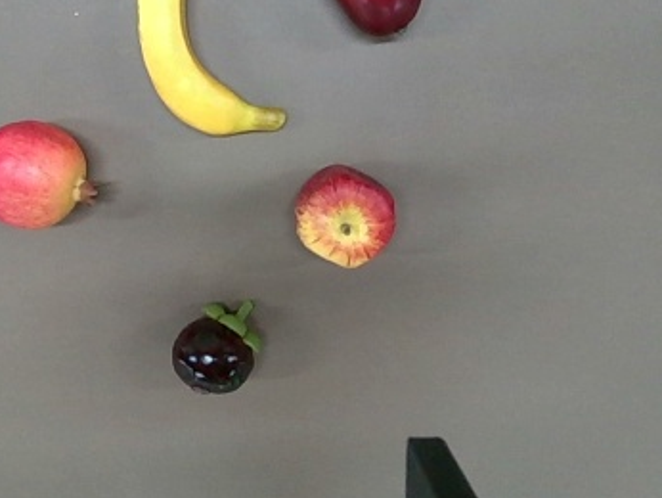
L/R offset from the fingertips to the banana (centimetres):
left 2.4
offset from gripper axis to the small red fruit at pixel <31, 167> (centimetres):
left 13.4 / up 3.8
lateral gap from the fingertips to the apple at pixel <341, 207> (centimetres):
right 7.9
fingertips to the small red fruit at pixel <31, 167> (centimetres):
38.0
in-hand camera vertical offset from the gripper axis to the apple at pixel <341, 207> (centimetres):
up 1.1
